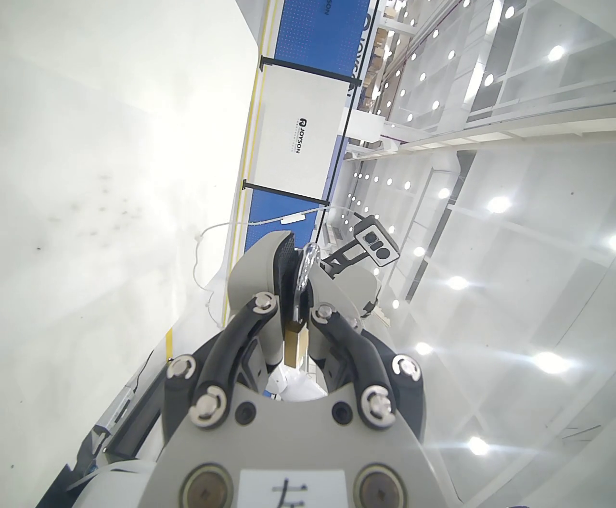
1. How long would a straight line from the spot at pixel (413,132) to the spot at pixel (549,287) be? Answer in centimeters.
Just about 524cm.
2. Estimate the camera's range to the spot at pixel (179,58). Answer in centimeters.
About 26cm from the camera.
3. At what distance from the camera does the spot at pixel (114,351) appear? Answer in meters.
Roughly 0.30m from the viewpoint.
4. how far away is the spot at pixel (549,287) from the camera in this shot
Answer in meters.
The depth is 4.20m.
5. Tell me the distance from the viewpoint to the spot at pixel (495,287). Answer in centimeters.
The depth is 502cm.
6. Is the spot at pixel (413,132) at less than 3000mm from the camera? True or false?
False
